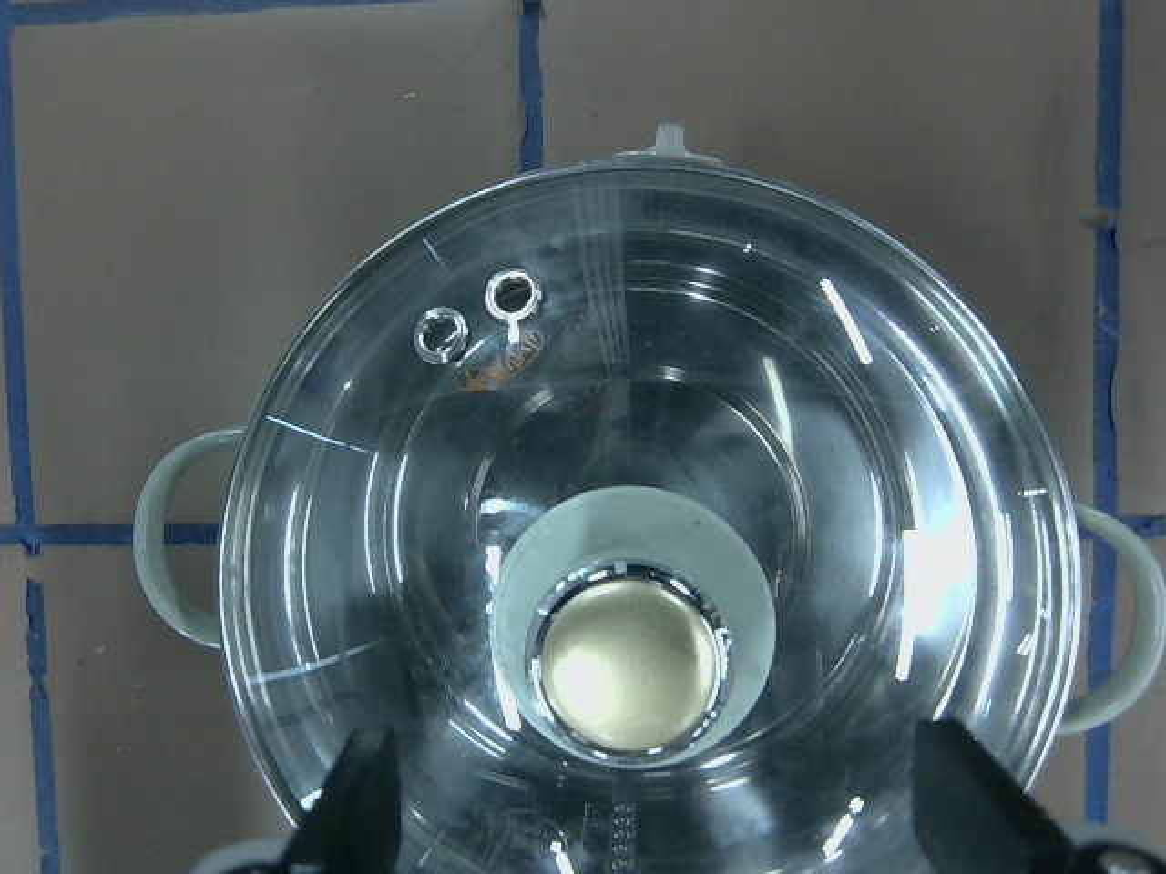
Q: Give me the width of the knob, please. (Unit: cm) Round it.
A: 4 cm
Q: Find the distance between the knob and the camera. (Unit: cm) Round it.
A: 18 cm
